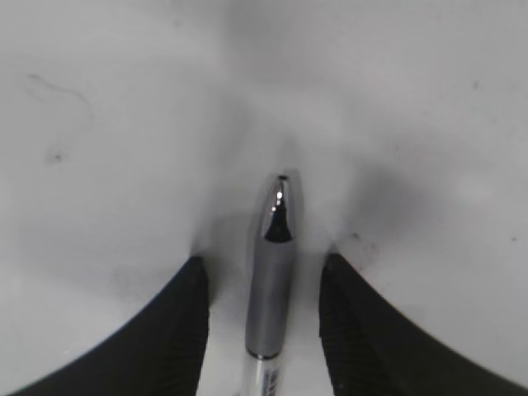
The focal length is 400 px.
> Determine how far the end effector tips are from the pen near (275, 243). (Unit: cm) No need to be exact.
2 centimeters.
